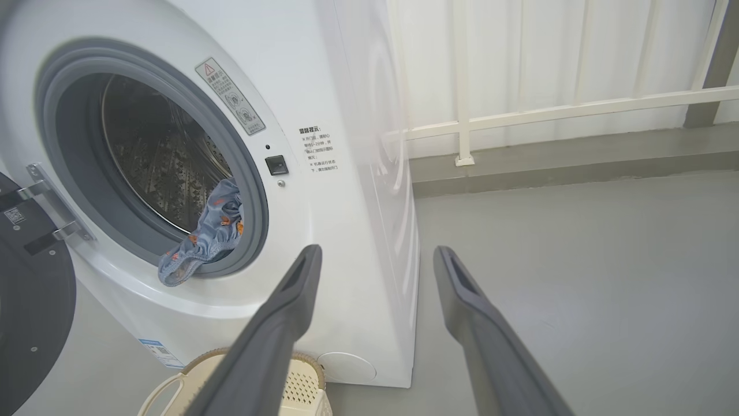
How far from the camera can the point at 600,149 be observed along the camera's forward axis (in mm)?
882

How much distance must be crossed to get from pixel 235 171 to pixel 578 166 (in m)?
0.944

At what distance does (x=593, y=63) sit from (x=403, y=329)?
0.922 metres

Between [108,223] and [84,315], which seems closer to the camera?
[108,223]

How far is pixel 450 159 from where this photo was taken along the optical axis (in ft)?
3.391

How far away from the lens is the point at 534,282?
24.06 inches

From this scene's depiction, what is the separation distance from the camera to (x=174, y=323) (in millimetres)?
492

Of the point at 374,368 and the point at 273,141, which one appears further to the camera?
the point at 374,368

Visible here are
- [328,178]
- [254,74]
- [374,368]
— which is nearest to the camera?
[254,74]

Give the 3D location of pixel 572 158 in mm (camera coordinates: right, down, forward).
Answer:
(635, -155, 871)

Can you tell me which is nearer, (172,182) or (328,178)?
(328,178)

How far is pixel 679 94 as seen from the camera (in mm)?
782

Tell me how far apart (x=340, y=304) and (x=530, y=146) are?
3.052 ft

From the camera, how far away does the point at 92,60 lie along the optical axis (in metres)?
0.272

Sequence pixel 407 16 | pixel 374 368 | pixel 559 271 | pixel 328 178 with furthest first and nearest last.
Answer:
1. pixel 407 16
2. pixel 559 271
3. pixel 374 368
4. pixel 328 178

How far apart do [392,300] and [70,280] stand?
1.628 ft

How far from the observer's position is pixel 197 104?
28.3 cm

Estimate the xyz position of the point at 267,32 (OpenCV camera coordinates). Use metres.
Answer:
(-0.082, -0.140, 0.221)

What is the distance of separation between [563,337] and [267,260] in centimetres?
52.8

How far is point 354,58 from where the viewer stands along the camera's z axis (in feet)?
0.917

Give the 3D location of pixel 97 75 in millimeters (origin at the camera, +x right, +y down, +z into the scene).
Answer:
(-336, -163, 329)

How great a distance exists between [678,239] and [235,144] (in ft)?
2.963

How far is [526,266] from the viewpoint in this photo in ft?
2.145
